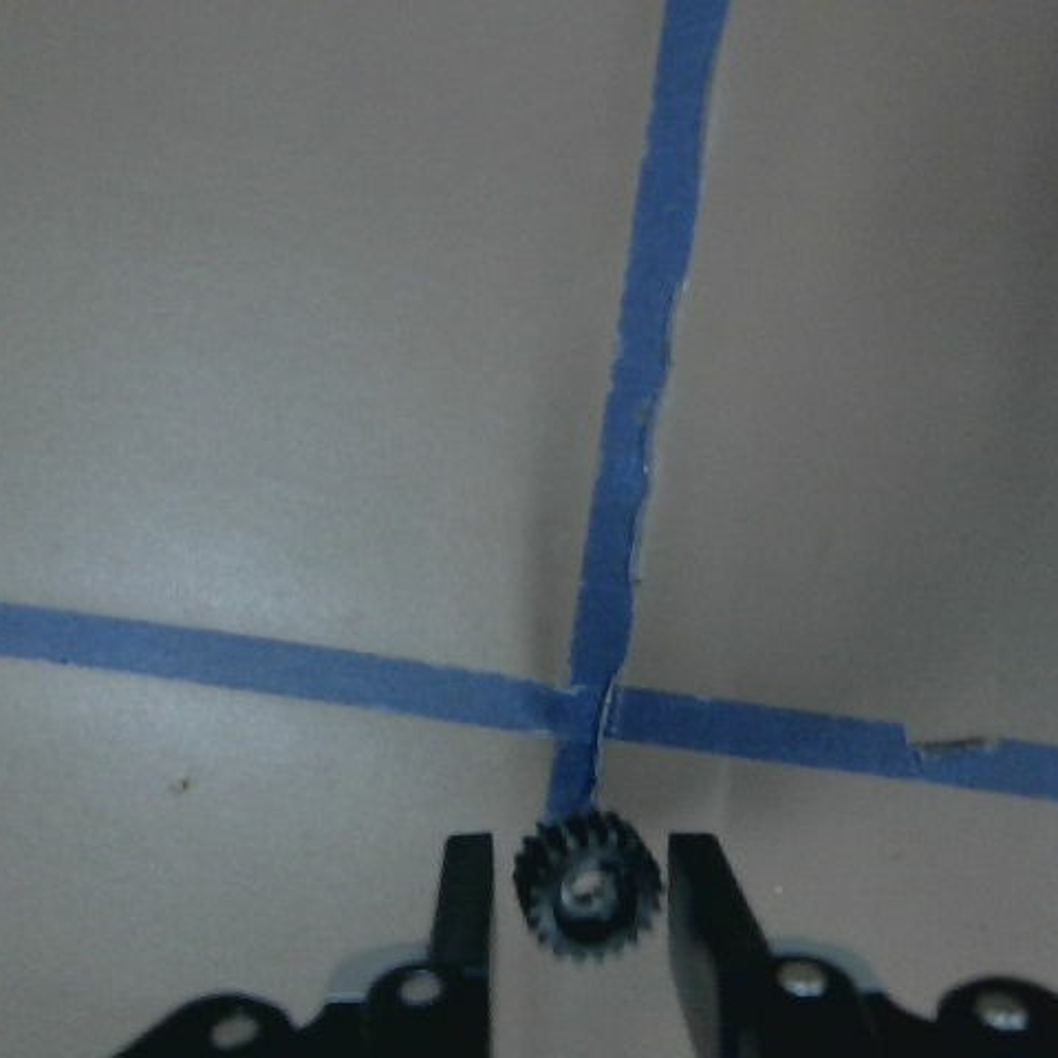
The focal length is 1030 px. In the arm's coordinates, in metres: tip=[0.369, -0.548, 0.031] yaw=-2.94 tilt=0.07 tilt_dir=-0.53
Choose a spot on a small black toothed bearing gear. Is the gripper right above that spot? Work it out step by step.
Small black toothed bearing gear: at (589, 889)
Going straight down, the gripper lands at: (580, 895)
Gap right in the picture ≈ 0.001 m
Gap up in the picture ≈ 0.001 m
Picture right, in the arm's axes = (cos(yaw), sin(yaw)) = (cos(-2.94), sin(-2.94)) = (-0.980, -0.200)
Picture up, in the arm's axes = (-sin(yaw), cos(yaw)) = (0.200, -0.980)
Move = gap right × picture right + gap up × picture up = 0.001 × (-0.980, -0.200) + 0.001 × (0.200, -0.980) = (-0.001, -0.001) m
Goal = tip + move = (0.369, -0.548) + (-0.001, -0.001) = (0.368, -0.549) m
Length of the move = √((-0.001)² + (-0.001)²) = 0.001 m
Lined up (within 0.02 m)? 0.001 < 0.02, so yes
